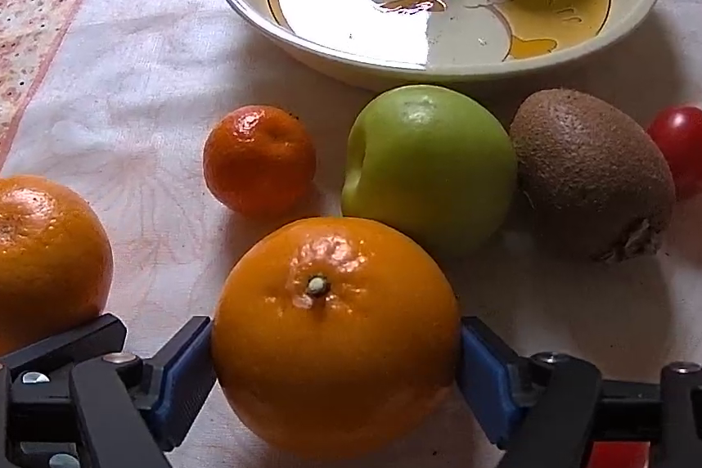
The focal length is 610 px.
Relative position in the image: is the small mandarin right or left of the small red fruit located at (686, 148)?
left
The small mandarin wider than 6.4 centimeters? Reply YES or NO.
NO
